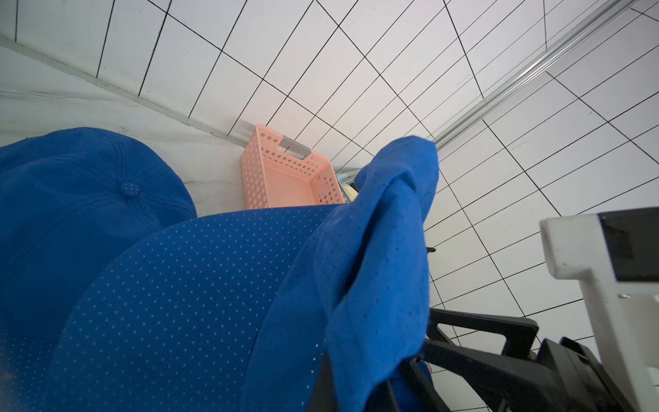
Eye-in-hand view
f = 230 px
is the camera less than 30 inches away from the surface at 247,22
Yes.
Range to the surface at 524,16 (inches)?
19.2
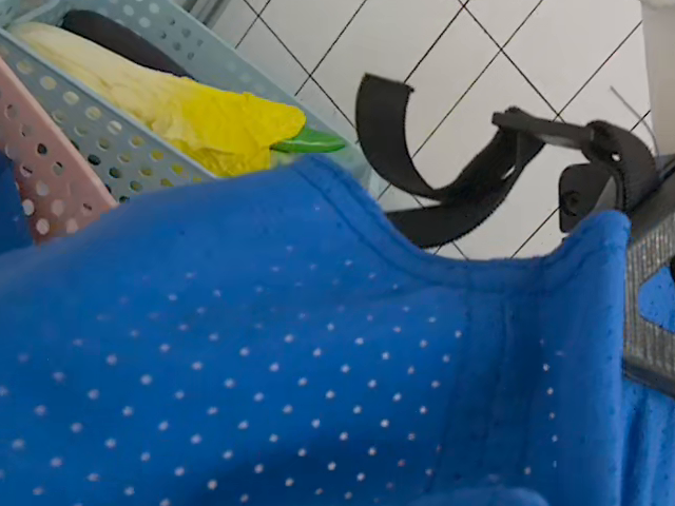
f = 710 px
is the camera less than 10 inches away from the surface at 572,3
No.
Range to the surface at 637,292 (inches)?
5.2
